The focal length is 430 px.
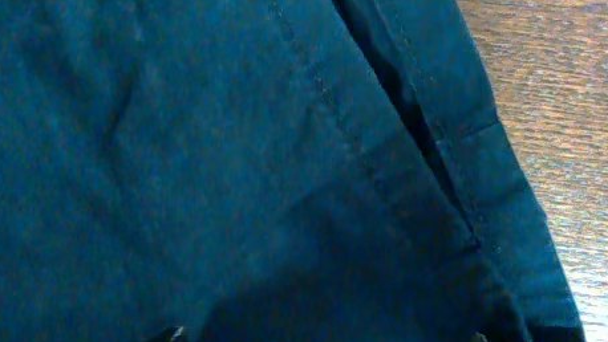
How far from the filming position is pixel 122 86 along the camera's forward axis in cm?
11.4

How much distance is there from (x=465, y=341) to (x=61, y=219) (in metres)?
0.110

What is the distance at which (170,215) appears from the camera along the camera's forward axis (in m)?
0.112

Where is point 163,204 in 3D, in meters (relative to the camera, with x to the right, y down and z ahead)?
(-0.036, 0.009, 0.113)

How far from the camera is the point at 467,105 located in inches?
3.89

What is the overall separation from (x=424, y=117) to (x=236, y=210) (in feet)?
0.167

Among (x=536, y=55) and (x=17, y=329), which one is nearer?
(x=536, y=55)

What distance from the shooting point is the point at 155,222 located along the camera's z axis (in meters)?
0.113

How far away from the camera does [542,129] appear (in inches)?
3.98

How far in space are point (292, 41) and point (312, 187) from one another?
0.036m

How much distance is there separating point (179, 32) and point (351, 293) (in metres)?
0.078

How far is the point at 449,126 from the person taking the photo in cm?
9.9

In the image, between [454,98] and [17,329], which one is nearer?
[454,98]

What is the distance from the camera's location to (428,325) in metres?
0.101

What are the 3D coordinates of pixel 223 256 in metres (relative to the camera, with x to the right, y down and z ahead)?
(-0.020, 0.022, 0.110)

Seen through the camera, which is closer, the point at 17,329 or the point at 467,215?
the point at 467,215

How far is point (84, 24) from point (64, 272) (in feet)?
0.217

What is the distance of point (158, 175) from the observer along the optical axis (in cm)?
11.3

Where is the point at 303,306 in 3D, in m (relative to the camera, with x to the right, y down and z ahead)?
(0.000, 0.034, 0.107)

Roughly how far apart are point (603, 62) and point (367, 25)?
2.24 inches

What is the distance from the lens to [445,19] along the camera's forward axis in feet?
0.322
